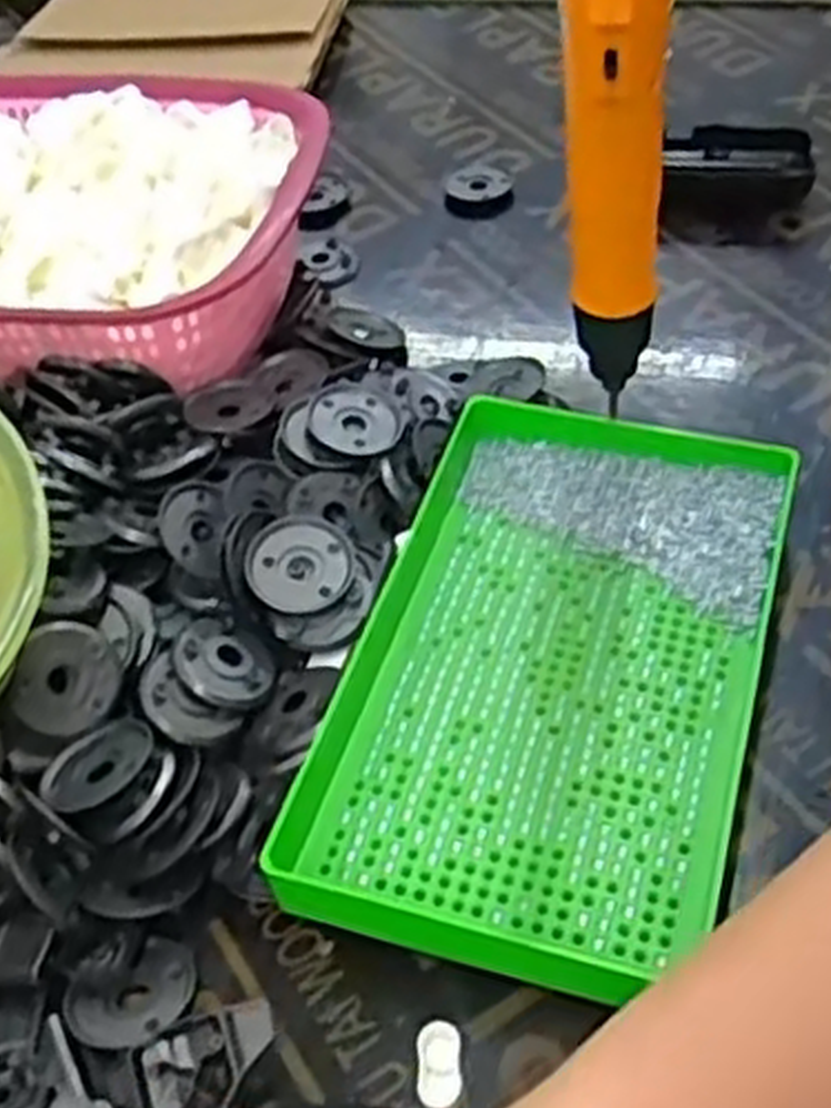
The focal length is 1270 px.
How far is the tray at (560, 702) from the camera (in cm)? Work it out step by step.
Edges: (626, 421), (466, 967)
Physical span ≈ 21.9 cm
Span in pixels = √((626 - 466)² + (967 - 421)²) = 569 px
Distance = focal length × physical span / span in pixels = 1270 × 21.9 / 569 = 48.9 cm
